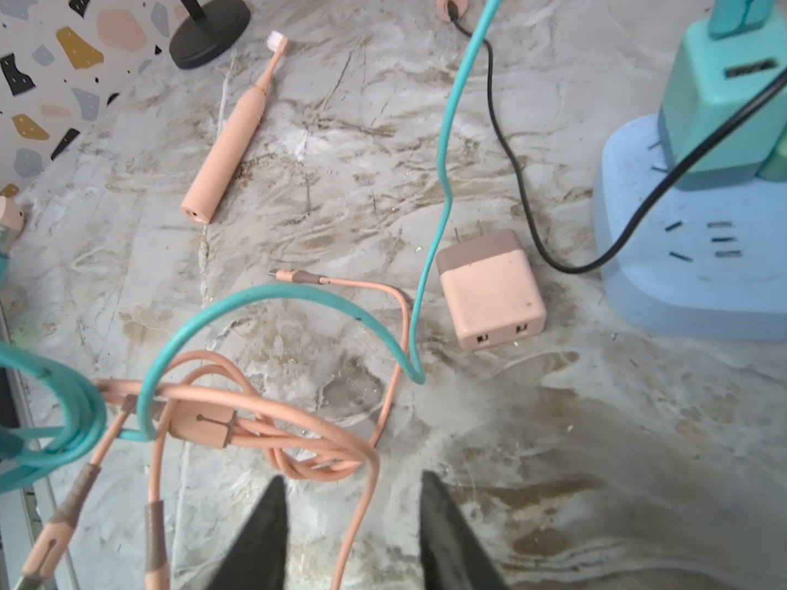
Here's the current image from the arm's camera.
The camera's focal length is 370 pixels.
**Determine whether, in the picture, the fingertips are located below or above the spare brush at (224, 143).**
below

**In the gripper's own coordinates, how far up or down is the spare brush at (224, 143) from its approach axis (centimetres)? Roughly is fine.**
5 centimetres up

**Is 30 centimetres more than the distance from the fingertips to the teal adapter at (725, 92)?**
yes

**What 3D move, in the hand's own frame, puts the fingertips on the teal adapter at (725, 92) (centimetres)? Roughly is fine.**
12 centimetres to the right, 9 centimetres up, 7 centimetres forward

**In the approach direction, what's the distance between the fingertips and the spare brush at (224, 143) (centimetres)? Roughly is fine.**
roughly 27 centimetres

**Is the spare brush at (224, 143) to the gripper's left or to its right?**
left

